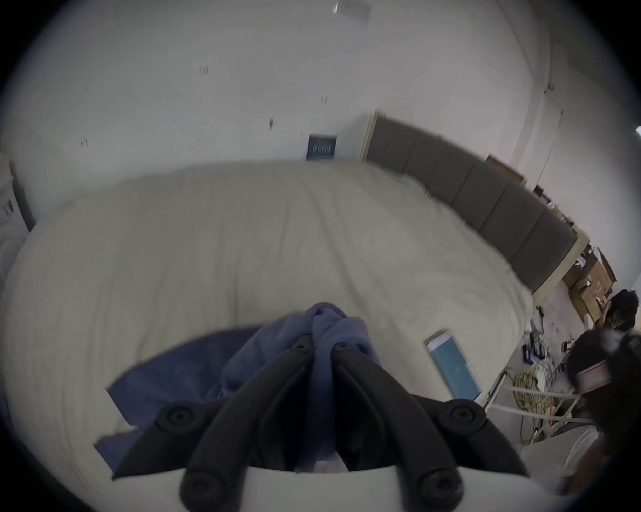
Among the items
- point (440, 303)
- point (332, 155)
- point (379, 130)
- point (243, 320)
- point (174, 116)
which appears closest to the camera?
point (243, 320)

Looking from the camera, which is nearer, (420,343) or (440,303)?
(420,343)

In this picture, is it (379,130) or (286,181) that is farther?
(379,130)

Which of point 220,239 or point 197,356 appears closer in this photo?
point 197,356

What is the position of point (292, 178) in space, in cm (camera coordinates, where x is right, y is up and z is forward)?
(-10.3, 28.9, 70.4)

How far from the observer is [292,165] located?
2.698ft

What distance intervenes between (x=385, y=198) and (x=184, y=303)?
68.9 centimetres

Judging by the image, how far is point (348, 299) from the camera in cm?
35.7

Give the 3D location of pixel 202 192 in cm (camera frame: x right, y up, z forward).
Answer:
(-38.2, 20.5, 55.0)

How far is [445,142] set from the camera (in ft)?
2.11

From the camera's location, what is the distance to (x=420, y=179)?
795mm

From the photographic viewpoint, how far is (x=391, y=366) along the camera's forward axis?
0.28m

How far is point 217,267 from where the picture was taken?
351 millimetres

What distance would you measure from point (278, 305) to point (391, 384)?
0.28 meters

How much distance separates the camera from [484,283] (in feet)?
1.48

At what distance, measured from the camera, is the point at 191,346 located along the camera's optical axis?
23.4 centimetres

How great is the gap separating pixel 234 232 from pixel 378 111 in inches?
42.77

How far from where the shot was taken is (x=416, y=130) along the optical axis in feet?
2.46

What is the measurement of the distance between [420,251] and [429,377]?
0.34 m

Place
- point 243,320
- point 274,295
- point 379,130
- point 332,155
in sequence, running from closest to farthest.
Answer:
point 243,320
point 274,295
point 379,130
point 332,155

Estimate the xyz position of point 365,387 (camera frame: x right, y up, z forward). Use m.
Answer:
(0.017, -0.049, 0.063)

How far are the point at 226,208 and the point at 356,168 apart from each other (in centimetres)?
65.4

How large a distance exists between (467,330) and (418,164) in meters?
0.75
